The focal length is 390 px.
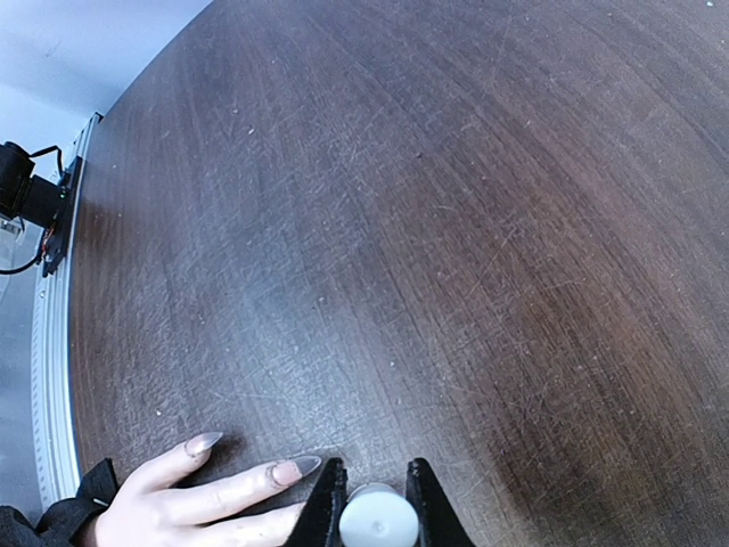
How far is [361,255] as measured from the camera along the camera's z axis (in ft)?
0.570

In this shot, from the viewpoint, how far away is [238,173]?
0.237 metres

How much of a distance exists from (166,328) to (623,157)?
26.8cm

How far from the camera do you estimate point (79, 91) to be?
470 millimetres

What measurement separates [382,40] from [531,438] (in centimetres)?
23.5

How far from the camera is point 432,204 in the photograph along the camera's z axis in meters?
0.165

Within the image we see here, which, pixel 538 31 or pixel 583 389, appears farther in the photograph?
pixel 538 31

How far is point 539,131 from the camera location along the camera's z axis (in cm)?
15.2

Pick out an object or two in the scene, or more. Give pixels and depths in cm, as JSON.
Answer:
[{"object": "bare nails", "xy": [285, 471], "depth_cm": 13.5}, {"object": "round white cap", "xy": [376, 519], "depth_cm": 6.3}, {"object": "table", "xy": [456, 228], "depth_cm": 15.7}]

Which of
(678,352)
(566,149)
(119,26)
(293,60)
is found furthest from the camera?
(119,26)

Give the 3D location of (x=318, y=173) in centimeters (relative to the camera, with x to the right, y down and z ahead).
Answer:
(-2.8, -5.2, 20.3)

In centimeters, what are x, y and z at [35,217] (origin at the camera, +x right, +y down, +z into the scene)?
(-44.1, -7.1, 37.4)

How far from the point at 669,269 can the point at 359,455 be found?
0.139m

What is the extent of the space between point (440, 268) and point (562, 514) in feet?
0.347

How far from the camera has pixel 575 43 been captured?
0.156 metres

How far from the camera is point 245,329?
7.55 inches

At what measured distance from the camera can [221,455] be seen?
0.574 feet

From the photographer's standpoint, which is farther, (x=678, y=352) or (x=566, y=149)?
(x=566, y=149)
